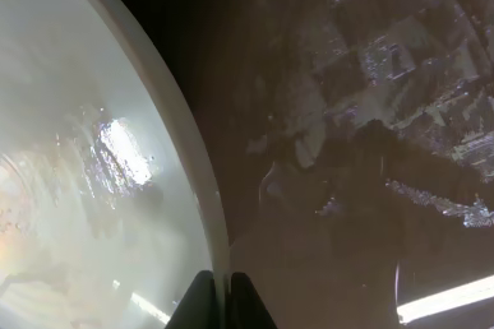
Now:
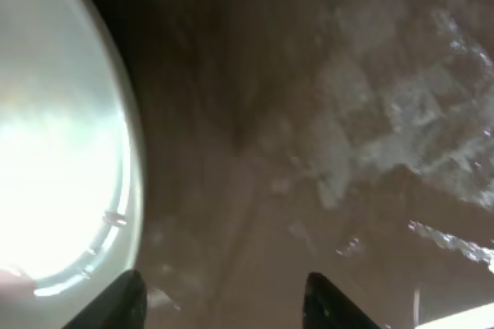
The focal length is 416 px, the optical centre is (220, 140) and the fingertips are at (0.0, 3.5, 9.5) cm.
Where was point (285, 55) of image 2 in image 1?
[260, 10]
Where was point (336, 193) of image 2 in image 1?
[312, 151]
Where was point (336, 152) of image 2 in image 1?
[311, 110]
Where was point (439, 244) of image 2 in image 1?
[414, 200]
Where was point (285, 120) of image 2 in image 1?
[259, 78]
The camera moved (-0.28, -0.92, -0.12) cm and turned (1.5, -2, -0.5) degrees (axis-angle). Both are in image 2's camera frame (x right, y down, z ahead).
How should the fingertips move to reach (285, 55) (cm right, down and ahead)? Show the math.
Match in image 1: (260, 10)
Lens distortion: small
Without the rotation = (260, 10) rotated by (-1.5, 2, 0.5) degrees = (275, 22)
Shift in y = 22 - 55 = -33 px
Pixels from centre = 22 - 140 = -118 px
Depth = (focal length · move down - pixels from centre · move ahead) / shift = (416 · (-0.92) - (-118) · (-0.12)) / (-33) = (-382.72 - 14.16) / (-33) = -396.88 / (-33) = 12.0 cm
Right of the camera = (x - centre x) · depth / focal length = (285 - 220) · 12.0 / 416 = 1.9 cm
Down from the camera = (y - centre y) · depth / focal length = (55 - 140) · 12.0 / 416 = -2.5 cm
Offset = (right, down, depth) - fingertips = (1.9, -2.5, 12.0) - (0.0, 3.5, 9.5) = (1.9, -6.0, 2.5) cm
If I closed now, would that point be between the fingertips? no
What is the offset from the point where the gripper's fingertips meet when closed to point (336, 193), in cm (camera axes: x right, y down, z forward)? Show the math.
Match in image 1: (312, 151)
Lens distortion: small
Without the rotation = (312, 151) rotated by (-1.5, 2, 0.5) degrees = (327, 163)
Shift in y = 163 - 193 = -30 px
Pixels from centre = 163 - 140 = 23 px
Depth = (focal length · move down - pixels from centre · move ahead) / shift = (416 · (-0.92) - 23 · (-0.12)) / (-30) = (-382.72 - (-2.76)) / (-30) = -379.96 / (-30) = 12.7 cm
Right of the camera = (x - centre x) · depth / focal length = (336 - 220) · 12.7 / 416 = 3.5 cm
Down from the camera = (y - centre y) · depth / focal length = (193 - 140) · 12.7 / 416 = 1.6 cm
Offset = (right, down, depth) - fingertips = (3.5, 1.6, 12.7) - (0.0, 3.5, 9.5) = (3.5, -1.9, 3.2) cm
If I closed now, would that point be between the fingertips? no
